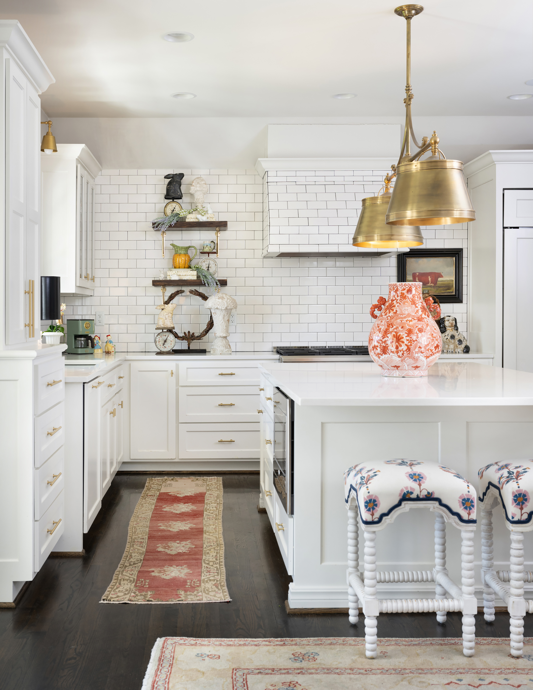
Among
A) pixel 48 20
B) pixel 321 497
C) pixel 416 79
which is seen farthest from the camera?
pixel 416 79

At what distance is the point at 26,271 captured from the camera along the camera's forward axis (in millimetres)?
2746

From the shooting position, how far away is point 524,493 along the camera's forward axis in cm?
208

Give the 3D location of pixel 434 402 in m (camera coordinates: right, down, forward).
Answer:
(0.62, 0.21, 2.21)

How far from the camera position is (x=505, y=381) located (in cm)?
273

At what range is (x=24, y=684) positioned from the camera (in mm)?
1938

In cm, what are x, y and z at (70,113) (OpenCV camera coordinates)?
(-154, -181, 468)

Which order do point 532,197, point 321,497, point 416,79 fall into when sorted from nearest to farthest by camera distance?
point 321,497 → point 416,79 → point 532,197

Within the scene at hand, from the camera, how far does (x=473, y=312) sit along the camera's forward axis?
212 inches

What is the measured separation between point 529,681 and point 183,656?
45.8 inches

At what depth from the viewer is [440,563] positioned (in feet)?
7.83

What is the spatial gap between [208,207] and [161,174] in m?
0.55

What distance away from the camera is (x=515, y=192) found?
4762 mm

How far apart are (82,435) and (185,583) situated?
971 millimetres

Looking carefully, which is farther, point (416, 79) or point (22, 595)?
point (416, 79)

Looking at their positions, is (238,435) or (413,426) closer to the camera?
(413,426)

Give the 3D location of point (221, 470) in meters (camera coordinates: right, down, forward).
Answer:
(-0.37, 1.03, 4.90)

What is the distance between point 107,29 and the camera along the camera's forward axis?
10.8 feet

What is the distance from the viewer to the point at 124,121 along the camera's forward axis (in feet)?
15.8

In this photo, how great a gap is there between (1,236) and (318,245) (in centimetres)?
286

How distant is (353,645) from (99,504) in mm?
2000

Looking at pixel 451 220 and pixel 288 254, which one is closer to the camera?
pixel 451 220

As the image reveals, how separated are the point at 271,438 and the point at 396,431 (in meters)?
0.85
